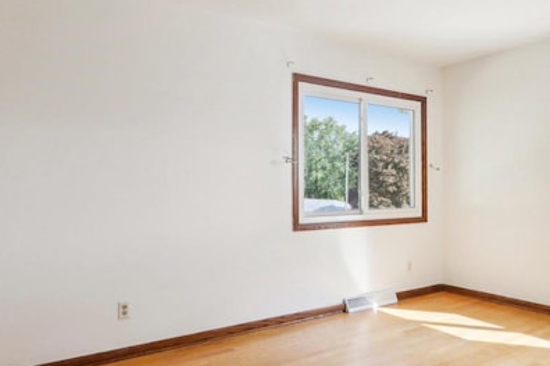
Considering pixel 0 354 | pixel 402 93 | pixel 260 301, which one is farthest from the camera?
pixel 402 93

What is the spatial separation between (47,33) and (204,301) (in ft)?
6.66

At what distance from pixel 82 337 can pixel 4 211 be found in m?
0.90

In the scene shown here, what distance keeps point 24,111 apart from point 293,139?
6.13 ft

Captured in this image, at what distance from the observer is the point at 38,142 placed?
287cm

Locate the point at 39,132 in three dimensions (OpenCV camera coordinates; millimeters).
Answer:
(-1394, -306, 2871)

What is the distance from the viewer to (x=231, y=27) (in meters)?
3.48

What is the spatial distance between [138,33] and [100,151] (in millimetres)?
839

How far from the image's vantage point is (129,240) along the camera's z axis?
312 centimetres

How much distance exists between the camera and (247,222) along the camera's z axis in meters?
3.55

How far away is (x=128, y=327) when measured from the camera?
3107mm

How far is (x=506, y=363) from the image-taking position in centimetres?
268

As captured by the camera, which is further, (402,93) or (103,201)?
(402,93)

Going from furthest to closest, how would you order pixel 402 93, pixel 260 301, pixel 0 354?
1. pixel 402 93
2. pixel 260 301
3. pixel 0 354

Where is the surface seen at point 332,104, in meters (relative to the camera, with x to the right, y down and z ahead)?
(0.54, -0.71, 4.02)

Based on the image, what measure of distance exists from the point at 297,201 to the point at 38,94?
196cm

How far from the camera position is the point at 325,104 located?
3981mm

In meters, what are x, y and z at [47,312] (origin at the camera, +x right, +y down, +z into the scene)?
(-1.34, 0.78, 2.88)

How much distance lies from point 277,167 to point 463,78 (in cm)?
232

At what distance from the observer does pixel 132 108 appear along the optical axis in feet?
10.3

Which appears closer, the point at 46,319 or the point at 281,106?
the point at 46,319

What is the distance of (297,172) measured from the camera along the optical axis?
12.3 feet
